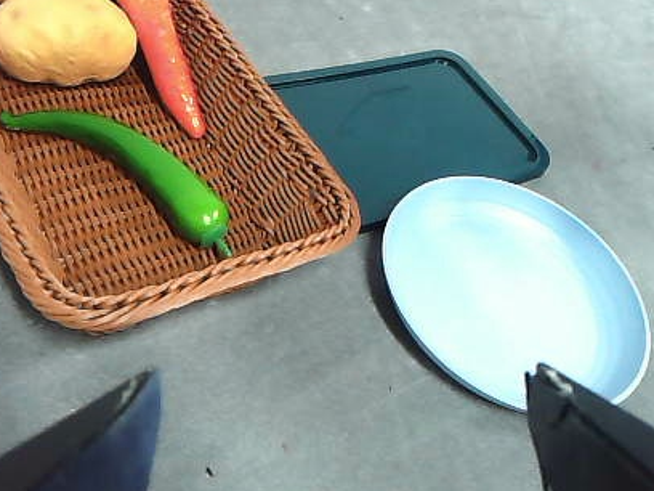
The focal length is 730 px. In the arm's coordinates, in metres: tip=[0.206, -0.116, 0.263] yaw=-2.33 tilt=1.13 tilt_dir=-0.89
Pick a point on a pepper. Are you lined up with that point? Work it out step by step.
Pepper: pixel (124, 153)
Spot straight below the gripper: below the picture
Offset right in the picture ≈ -0.084 m
Offset up in the picture ≈ 0.276 m
Picture right, in the arm's axes = (cos(yaw), sin(yaw)) = (cos(-2.33), sin(-2.33)) = (-0.688, -0.725)
Picture up, in the arm's axes = (-sin(yaw), cos(yaw)) = (0.725, -0.688)
Move = offset right · picture right + offset up · picture up = -0.084 · (-0.688, -0.725) + 0.276 · (0.725, -0.688) = (0.258, -0.129) m
New position = tip + move = (0.206, -0.116) + (0.258, -0.129) = (0.464, -0.245) m
Length of the move = √(0.258² + (-0.129)²) = 0.288 m
Lined up (within 0.02 m)? 0.288 ≥ 0.02, so no
